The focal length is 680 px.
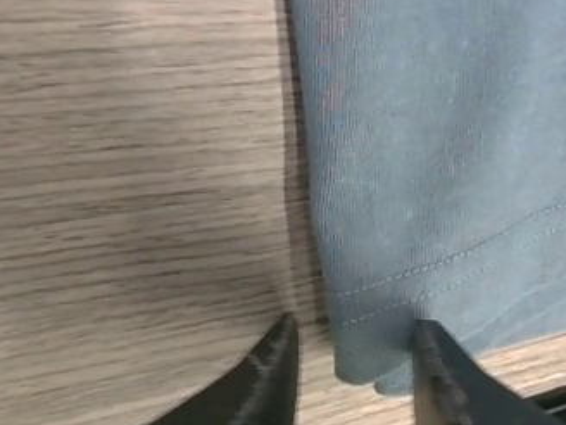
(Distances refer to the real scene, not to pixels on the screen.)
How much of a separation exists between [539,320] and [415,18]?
0.092m

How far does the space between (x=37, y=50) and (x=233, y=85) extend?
1.33 inches

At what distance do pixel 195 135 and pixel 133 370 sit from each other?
0.051 meters

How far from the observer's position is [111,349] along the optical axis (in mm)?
140

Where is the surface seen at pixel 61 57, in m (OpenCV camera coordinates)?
(-0.037, -0.026, 0.121)

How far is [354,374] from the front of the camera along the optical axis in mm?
156

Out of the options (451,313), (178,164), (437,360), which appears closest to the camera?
(437,360)

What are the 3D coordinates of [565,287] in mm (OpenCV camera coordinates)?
(78, 21, 177)

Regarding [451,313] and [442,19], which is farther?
[451,313]

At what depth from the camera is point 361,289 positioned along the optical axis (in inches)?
5.93

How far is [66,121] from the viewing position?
125 millimetres

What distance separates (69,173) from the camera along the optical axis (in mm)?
127

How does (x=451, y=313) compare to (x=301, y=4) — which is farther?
(x=451, y=313)

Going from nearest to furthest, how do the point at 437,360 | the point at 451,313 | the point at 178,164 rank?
the point at 437,360 → the point at 178,164 → the point at 451,313

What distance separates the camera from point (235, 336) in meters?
0.149

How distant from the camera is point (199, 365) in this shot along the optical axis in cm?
14.8

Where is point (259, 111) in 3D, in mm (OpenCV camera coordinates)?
(-4, -20, 135)

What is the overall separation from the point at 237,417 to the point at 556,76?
112 mm

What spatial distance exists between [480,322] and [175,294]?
0.255ft

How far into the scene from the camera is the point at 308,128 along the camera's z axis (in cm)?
13.8

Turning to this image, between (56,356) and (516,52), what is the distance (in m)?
0.116

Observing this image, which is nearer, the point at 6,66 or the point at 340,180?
the point at 6,66

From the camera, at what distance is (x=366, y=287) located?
151 mm
